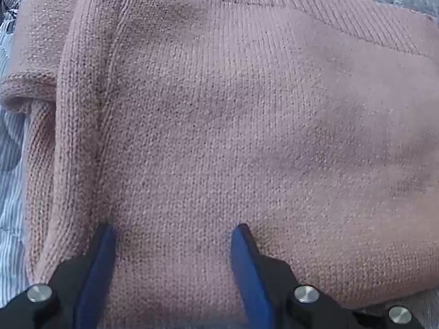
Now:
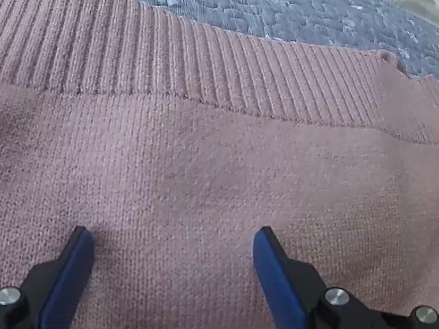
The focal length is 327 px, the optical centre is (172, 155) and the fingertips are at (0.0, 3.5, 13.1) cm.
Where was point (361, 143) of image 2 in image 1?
[419, 64]
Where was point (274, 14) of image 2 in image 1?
out of view
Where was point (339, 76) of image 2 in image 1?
[398, 23]
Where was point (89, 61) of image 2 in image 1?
out of view
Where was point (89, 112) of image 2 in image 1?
[247, 13]
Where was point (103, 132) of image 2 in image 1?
[259, 23]
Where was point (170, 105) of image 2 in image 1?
[298, 15]
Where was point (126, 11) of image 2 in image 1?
out of view
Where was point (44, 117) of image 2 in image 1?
[215, 12]
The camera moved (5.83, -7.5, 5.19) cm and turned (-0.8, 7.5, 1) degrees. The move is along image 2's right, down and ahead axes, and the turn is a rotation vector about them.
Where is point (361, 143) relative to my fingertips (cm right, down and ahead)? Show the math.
Same point in image 1: (419, 64)
Lens distortion: too large to triangulate
Estimated depth: about 17.8 cm
Right of the camera: about 11.7 cm
Down from the camera: about -0.7 cm
Offset = (right, down, depth) - fingertips = (11.7, -0.7, 17.8) - (0.0, 3.5, 13.1) = (11.7, -4.2, 4.7) cm
If I closed now, would that point be between the fingertips? no
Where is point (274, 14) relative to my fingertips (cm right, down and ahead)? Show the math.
Same point in image 1: out of view, so can't triangulate
Estimated depth: about 28.9 cm
Right of the camera: about 10.0 cm
Down from the camera: about -13.9 cm
Offset = (right, down, depth) - fingertips = (10.0, -13.9, 28.9) - (0.0, 3.5, 13.1) = (10.0, -17.4, 15.8) cm
If I closed now, would that point be between the fingertips? no
